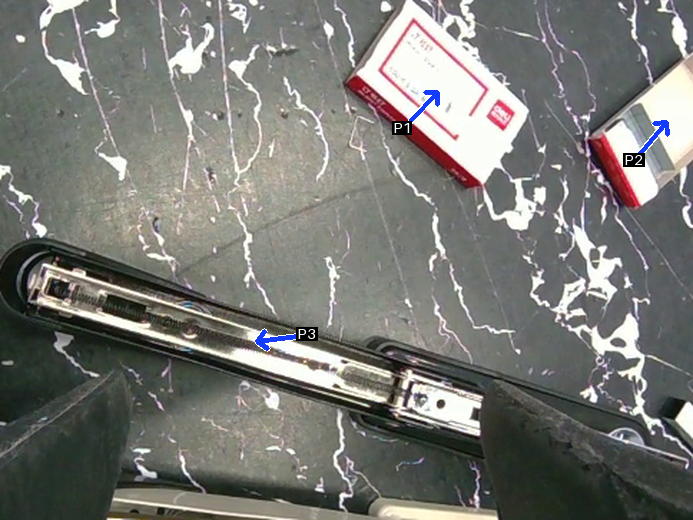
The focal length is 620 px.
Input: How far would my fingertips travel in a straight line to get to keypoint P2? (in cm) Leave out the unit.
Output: 23.5
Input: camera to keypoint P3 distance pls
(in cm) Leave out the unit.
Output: 21.3
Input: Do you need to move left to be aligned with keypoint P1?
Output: No
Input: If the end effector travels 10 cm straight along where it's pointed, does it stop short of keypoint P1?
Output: Yes
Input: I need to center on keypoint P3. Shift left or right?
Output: left
